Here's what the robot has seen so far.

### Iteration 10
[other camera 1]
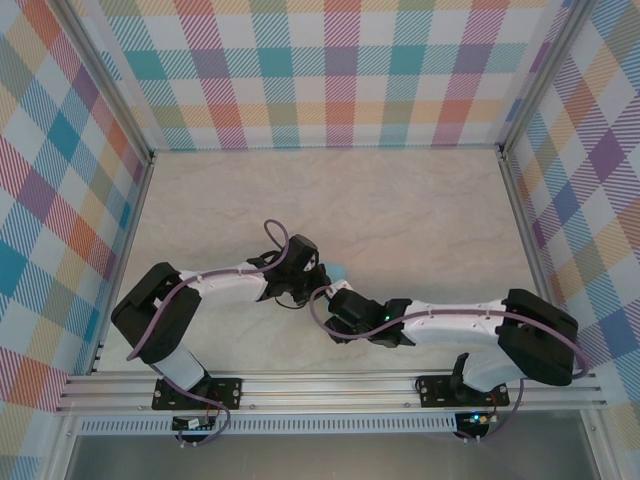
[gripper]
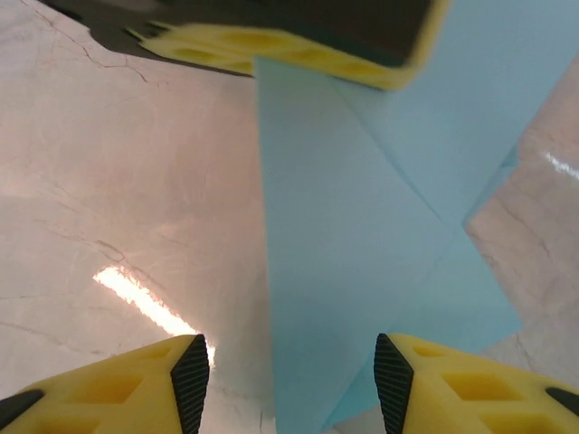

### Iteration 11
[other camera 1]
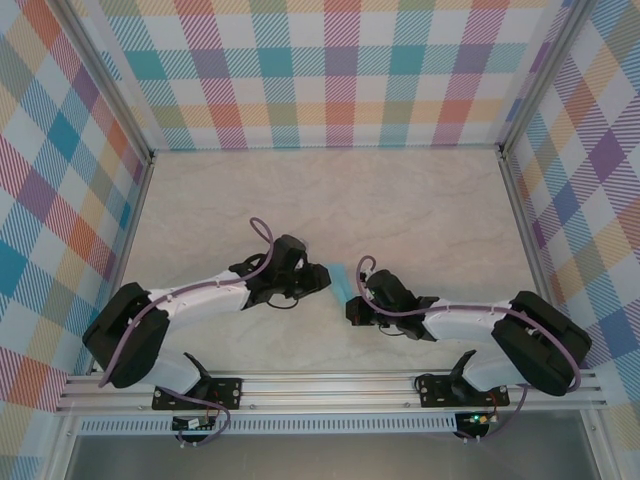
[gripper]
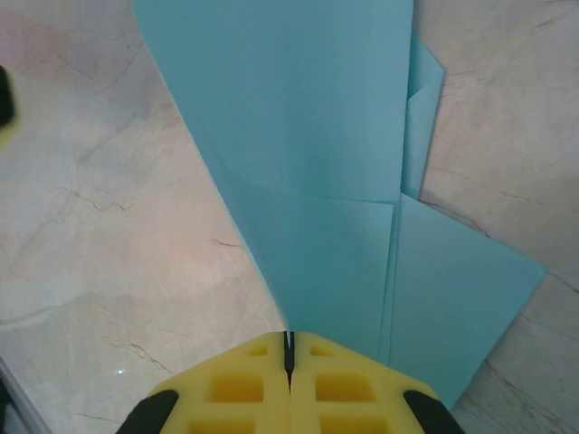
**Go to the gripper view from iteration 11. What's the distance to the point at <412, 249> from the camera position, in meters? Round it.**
Approx. 0.09 meters

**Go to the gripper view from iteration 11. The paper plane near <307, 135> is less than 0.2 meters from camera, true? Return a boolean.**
True

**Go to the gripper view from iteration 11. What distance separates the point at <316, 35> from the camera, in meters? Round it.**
Approx. 0.11 meters

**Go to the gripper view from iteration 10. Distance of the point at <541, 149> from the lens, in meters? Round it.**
Approx. 0.12 meters

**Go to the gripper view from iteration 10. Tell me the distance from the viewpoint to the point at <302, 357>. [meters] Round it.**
Approx. 0.12 meters

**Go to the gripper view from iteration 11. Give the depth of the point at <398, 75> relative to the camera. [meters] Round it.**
Approx. 0.10 meters

